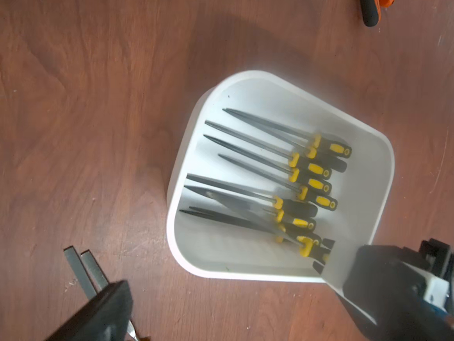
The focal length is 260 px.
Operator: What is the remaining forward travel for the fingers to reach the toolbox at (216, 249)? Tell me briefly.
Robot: The approach depth from the fingertips to the toolbox at (216, 249) is about 118 mm.
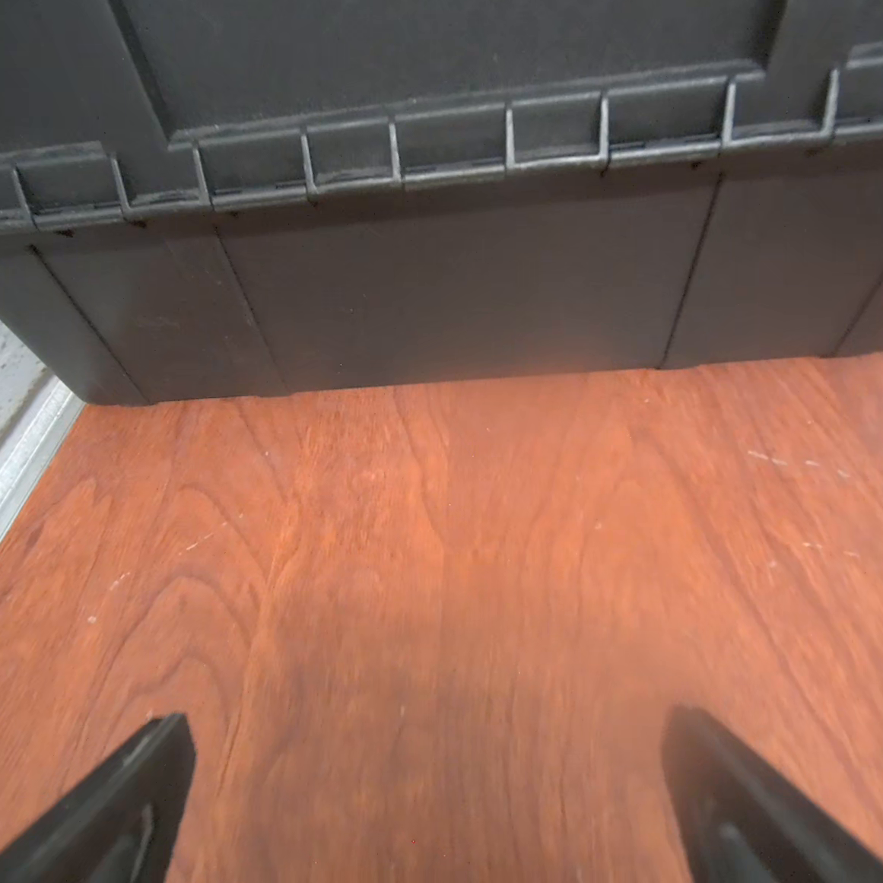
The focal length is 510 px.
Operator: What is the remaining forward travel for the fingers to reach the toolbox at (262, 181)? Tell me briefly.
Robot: The approach depth from the fingertips to the toolbox at (262, 181) is about 111 mm.
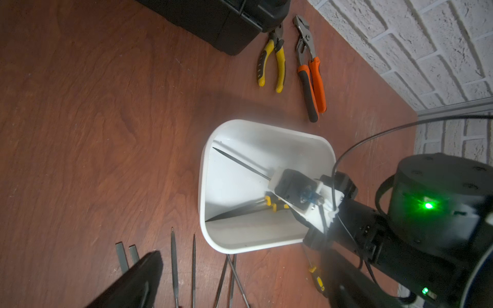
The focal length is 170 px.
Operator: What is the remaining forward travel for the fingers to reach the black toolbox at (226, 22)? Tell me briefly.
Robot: The approach depth from the fingertips to the black toolbox at (226, 22) is about 202 mm.
